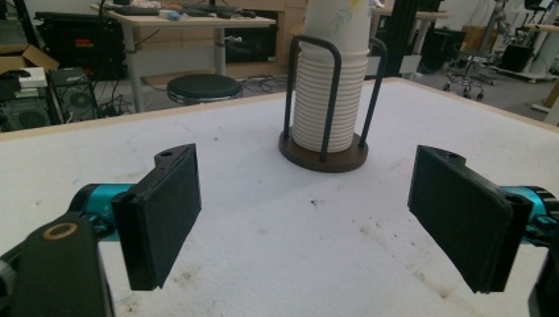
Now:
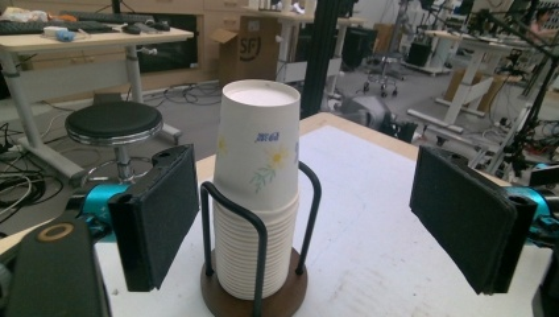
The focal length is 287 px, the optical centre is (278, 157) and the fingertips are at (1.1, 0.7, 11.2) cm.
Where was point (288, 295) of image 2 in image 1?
[350, 155]
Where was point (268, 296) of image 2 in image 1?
[333, 152]
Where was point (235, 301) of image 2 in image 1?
[306, 151]
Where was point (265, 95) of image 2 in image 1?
out of view
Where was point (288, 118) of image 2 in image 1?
out of view
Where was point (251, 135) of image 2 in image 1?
out of view
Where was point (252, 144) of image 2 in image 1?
out of view
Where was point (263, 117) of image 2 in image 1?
out of view
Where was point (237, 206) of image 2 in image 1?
[321, 40]
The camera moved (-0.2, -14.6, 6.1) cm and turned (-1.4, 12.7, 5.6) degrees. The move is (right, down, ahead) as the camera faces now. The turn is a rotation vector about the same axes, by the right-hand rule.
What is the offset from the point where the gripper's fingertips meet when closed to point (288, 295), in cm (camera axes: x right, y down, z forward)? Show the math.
Same point in image 1: (350, 155)
Lens distortion: small
Corrected for the turn = (350, 155) rotated by (1.4, -12.7, -5.6) degrees = (284, 144)
Shift in y = 144 - 295 = -151 px
Pixels from centre = 144 - 157 = -13 px
Depth = (focal length · move down - pixels from centre · move ahead) / shift = (287 · (-14.6) - (-13) · 6.1) / (-151) = (-4190.2 - (-79.3)) / (-151) = -4110.9 / (-151) = 27.2 cm
Right of the camera = (x - centre x) · depth / focal length = (288 - 278) · 27.2 / 287 = 0.9 cm
Down from the camera = (y - centre y) · depth / focal length = (295 - 157) · 27.2 / 287 = 13.1 cm
Offset = (right, down, depth) - fingertips = (0.9, 13.1, 27.2) - (1.1, 0.7, 11.2) = (-0.2, 12.4, 16.0) cm
Would the fingertips close on that exact spot? no
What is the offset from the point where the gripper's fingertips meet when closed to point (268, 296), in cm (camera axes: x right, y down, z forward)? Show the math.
Same point in image 1: (333, 152)
Lens distortion: small
Corrected for the turn = (333, 152) rotated by (1.4, -12.7, -5.6) degrees = (268, 143)
Shift in y = 143 - 296 = -153 px
Pixels from centre = 143 - 157 = -14 px
Depth = (focal length · move down - pixels from centre · move ahead) / shift = (287 · (-14.6) - (-14) · 6.1) / (-153) = (-4190.2 - (-85.4)) / (-153) = -4104.8 / (-153) = 26.8 cm
Right of the camera = (x - centre x) · depth / focal length = (268 - 278) · 26.8 / 287 = -0.9 cm
Down from the camera = (y - centre y) · depth / focal length = (296 - 157) · 26.8 / 287 = 13.0 cm
Offset = (right, down, depth) - fingertips = (-0.9, 13.0, 26.8) - (1.1, 0.7, 11.2) = (-2.0, 12.3, 15.6) cm
Would the fingertips close on that exact spot? no
